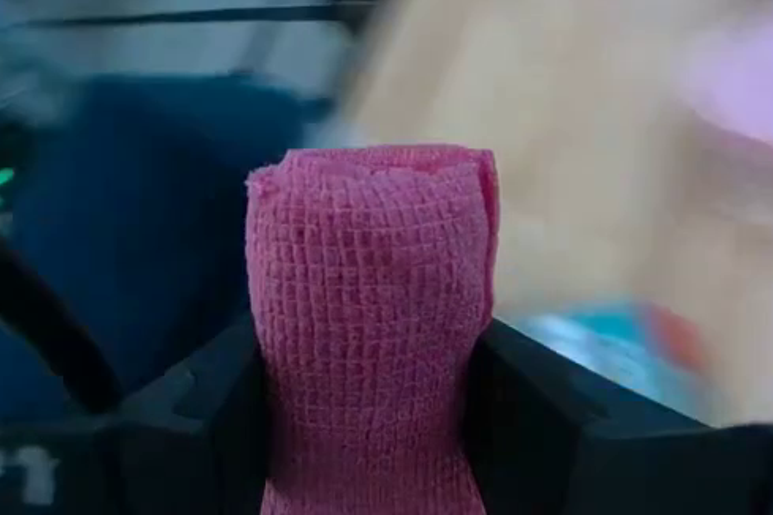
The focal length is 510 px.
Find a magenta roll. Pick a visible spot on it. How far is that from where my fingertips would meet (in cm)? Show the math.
Where the fingertips would meet: pixel (367, 325), depth ≈ 11.0 cm
Magenta roll: pixel (373, 217), depth ≈ 7.7 cm
Ahead = object depth - fingertip depth = 7.7 - 11.0 = -3.3 cm
Right of the fingertips ≈ -0.2 cm
Down from the fingertips ≈ -2.2 cm
Distance = √(ahead² + right² + down²) = √((-3.3)² + (-0.2)² + (-2.2)²) = 4.0 cm
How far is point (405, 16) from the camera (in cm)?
58.5
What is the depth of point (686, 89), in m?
0.39
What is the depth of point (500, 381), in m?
0.08
